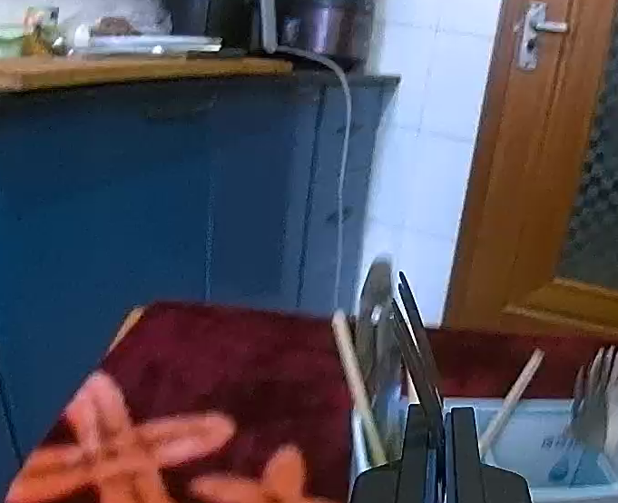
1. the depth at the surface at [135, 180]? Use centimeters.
It's about 80.8 centimeters away.
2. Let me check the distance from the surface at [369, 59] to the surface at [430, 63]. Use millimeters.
Looks like 187 millimeters.
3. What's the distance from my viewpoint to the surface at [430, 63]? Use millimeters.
About 1506 millimeters from the camera.
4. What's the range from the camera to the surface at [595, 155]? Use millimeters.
Its depth is about 1303 millimeters.
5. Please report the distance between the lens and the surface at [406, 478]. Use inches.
Its depth is about 3.5 inches.
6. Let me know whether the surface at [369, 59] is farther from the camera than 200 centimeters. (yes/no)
no
